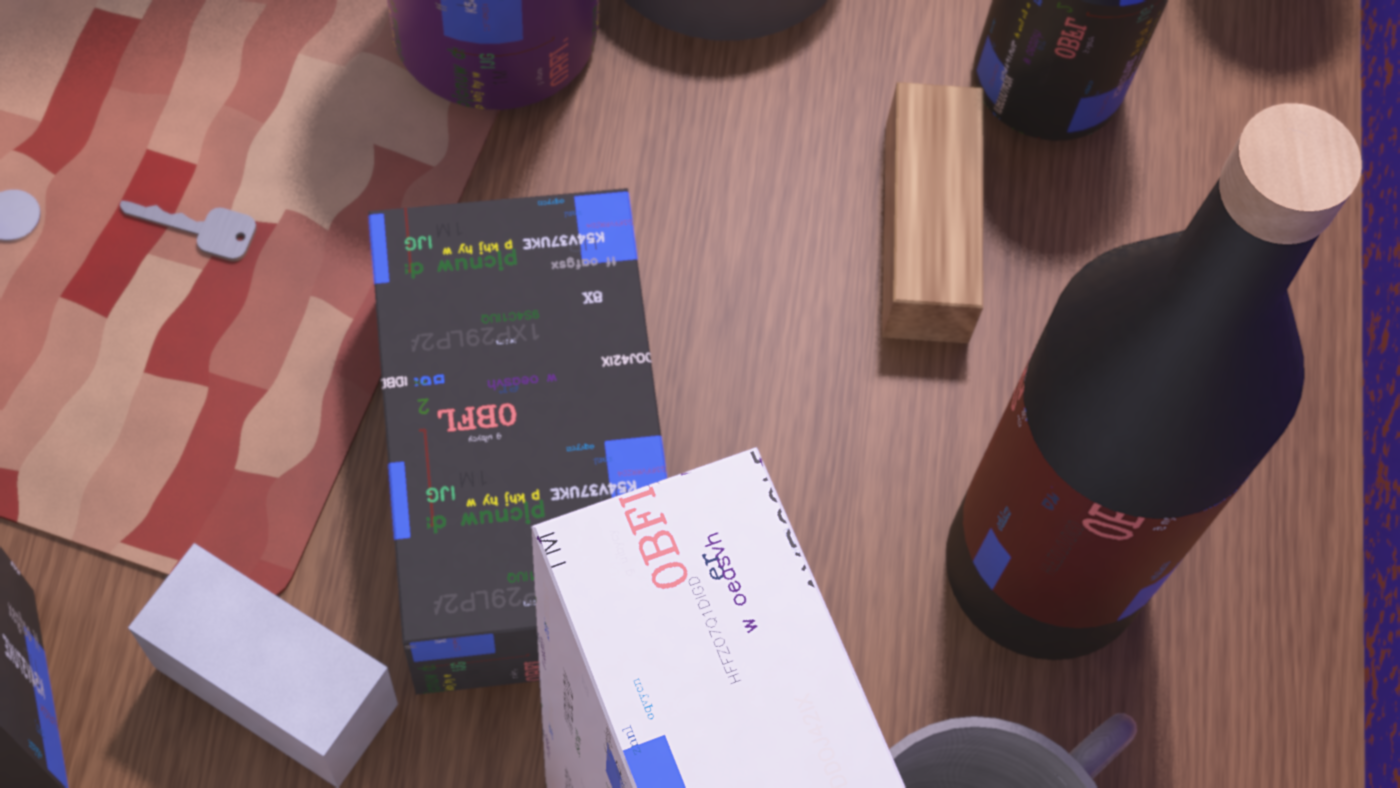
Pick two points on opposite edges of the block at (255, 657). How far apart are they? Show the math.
Real size ≈ 8.9 cm
Edges: (156, 592), (374, 735)
Apparent size = √((374 − 156)² + (735 − 592)²) = 261 px
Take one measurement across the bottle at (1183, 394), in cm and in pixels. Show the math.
Real size ≈ 7.4 cm
Edges: (1059, 296), (1262, 458)
Apparent size = √((1262 − 1059)² + (458 − 296)²) = 260 px
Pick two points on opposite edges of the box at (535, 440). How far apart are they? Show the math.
Real size ≈ 9.4 cm
Edges: (387, 452), (660, 430)
Apparent size = √((660 − 387)² + (452 − 430)²) = 274 px
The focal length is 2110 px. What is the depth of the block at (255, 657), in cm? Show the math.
Depth = focal length × real size / apparent size = 2110 × 8.9 / 261 = 72.0 cm
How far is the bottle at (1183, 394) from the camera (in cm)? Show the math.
Depth = focal length × real size / apparent size = 2110 × 7.4 / 260 = 60.1 cm
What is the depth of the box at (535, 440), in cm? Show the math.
Depth = focal length × real size / apparent size = 2110 × 9.4 / 274 = 72.4 cm
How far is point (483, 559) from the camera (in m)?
0.704
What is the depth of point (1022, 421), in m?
0.649
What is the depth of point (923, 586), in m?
0.779
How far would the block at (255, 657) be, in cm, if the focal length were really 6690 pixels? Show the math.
Depth = focal length × real size / apparent size = 6690 × 8.9 / 261 = 228.1 cm
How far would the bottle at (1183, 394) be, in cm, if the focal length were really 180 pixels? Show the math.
Depth = focal length × real size / apparent size = 180 × 7.4 / 260 = 5.1 cm
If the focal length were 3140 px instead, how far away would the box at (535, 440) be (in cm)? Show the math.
Depth = focal length × real size / apparent size = 3140 × 9.4 / 274 = 107.7 cm
